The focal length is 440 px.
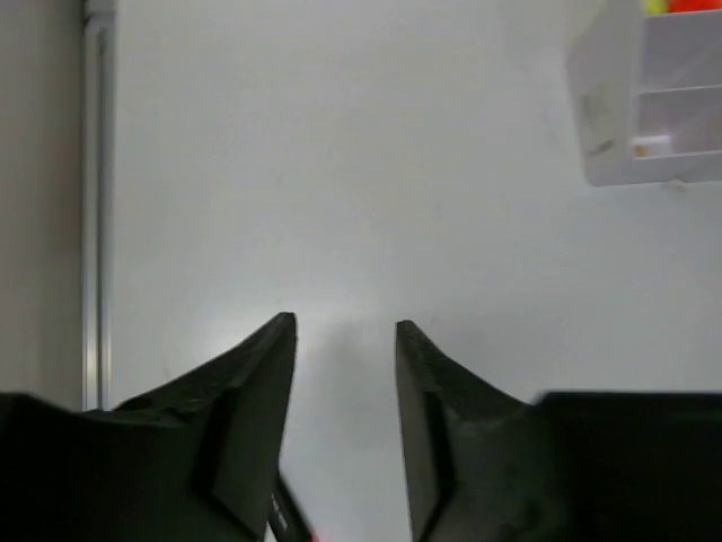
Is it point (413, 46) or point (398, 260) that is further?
point (413, 46)

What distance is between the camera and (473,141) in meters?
0.435

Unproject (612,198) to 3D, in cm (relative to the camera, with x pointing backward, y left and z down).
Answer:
(-43.3, -24.7, -7.6)

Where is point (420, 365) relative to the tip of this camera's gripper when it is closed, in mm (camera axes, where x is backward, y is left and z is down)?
(52, -19, 3)

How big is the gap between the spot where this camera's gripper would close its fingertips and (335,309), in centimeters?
25.5

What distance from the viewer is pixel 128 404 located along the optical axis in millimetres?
74

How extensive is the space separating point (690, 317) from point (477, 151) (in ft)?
0.845

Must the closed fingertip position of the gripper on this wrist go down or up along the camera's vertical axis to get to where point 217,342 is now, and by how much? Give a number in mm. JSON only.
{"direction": "down", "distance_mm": 44}

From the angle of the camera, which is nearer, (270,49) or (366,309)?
(366,309)

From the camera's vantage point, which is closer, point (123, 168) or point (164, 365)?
point (164, 365)

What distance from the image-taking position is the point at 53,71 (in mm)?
418

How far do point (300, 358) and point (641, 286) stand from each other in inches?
12.96

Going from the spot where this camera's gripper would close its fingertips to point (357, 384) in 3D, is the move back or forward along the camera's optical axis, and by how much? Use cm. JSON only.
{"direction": "forward", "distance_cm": 24.5}

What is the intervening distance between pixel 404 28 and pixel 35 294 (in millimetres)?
424

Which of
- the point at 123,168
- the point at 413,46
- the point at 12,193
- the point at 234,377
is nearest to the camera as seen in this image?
the point at 234,377

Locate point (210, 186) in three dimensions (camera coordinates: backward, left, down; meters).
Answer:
(-0.416, 0.142, -0.083)

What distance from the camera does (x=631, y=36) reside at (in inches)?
13.76

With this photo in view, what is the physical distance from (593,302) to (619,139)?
147 mm

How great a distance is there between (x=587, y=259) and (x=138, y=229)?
423mm

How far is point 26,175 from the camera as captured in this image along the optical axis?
1.218 feet

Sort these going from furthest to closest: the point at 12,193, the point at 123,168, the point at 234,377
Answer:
the point at 123,168 → the point at 12,193 → the point at 234,377

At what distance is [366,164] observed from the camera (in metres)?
0.427

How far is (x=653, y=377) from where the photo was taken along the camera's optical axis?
40.7cm

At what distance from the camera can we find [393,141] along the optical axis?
16.99 inches

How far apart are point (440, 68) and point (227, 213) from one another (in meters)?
0.258

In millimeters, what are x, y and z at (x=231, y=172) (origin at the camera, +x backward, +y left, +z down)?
(-420, 123, -98)

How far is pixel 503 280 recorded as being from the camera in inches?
16.34
